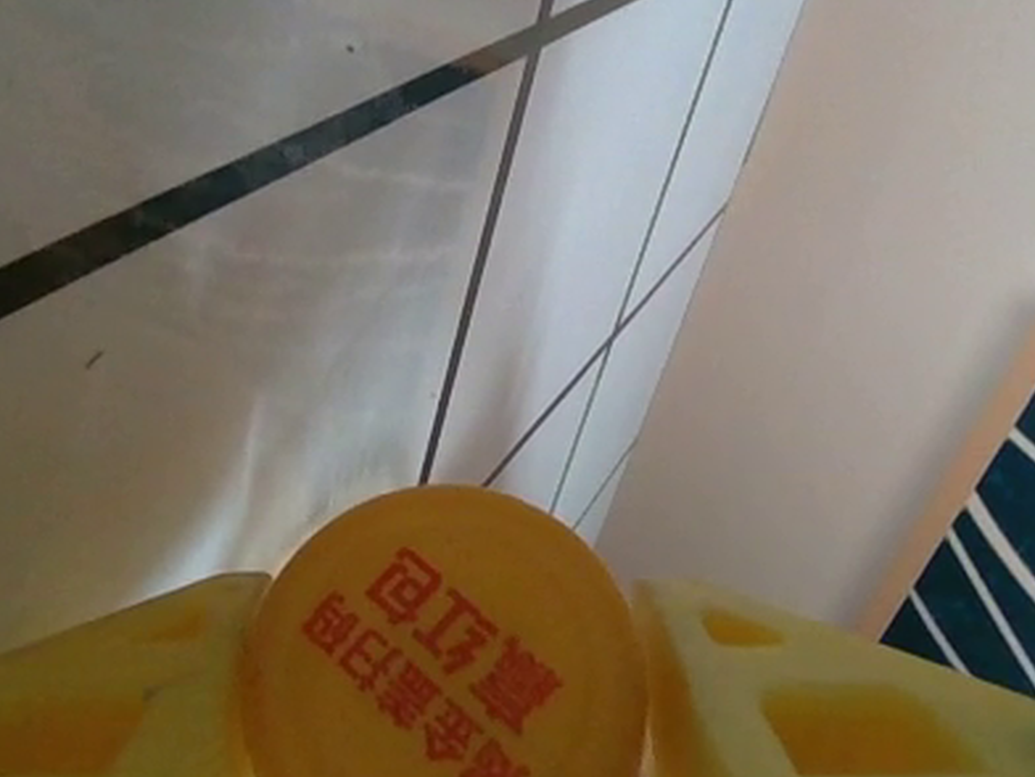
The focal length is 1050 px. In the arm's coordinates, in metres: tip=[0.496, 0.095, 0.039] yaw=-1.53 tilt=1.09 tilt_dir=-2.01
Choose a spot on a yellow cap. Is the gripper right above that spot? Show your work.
Yellow cap: pixel (447, 691)
Going straight down, the gripper lands at: (215, 490)
Gap right in the image ≈ -0.008 m, after correcting for the viewing angle (in raw pixels, the point is right of the landing spot)
Gap up in the image ≈ 0.013 m, after correcting for the viewing angle (in raw pixels, the point is below the landing spot)
Image right, in the arm's axes = (cos(yaw), sin(yaw)) = (cos(-1.53), sin(-1.53)) = (0.041, -0.999)
Image up, in the arm's axes = (-sin(yaw), cos(yaw)) = (0.999, 0.041)
Move = gap right × image right + gap up × image up = -0.008 × (0.041, -0.999) + 0.013 × (0.999, 0.041) = (0.013, 0.009) m
Target = tip + move = (0.496, 0.095) + (0.013, 0.009) = (0.509, 0.104) m
Length of the move = √(0.013² + 0.009²) = 0.016 m
Lined up (within 0.02 m)? 0.016 < 0.02, so yes
